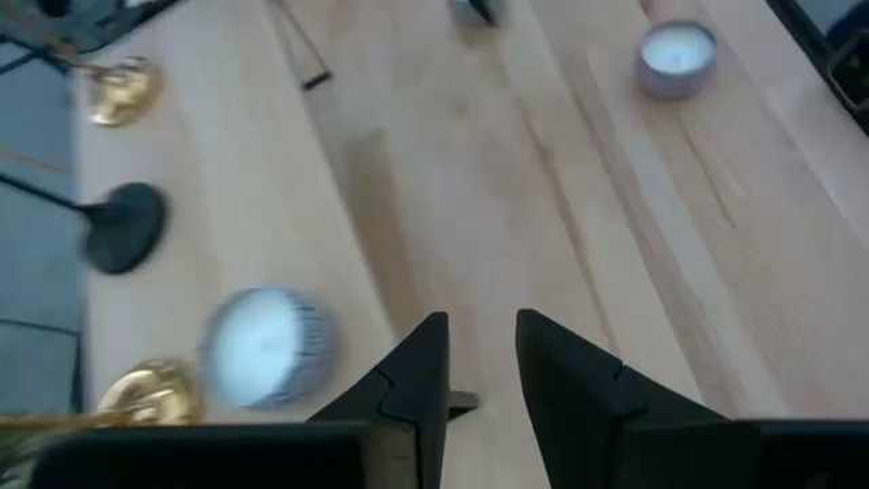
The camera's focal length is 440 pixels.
Seen from my wrist camera, is the brass candlestick near (125, 83) above or below my line, and how far?
Answer:
2.4 inches up.
Check whether the black candlestick near (125, 219) sits less than 16 inches away from the jaw tips.
Answer:
Yes.
L/R offset to the brass candlestick near (125, 83) from the tips?
Answer:
10.4 inches left.
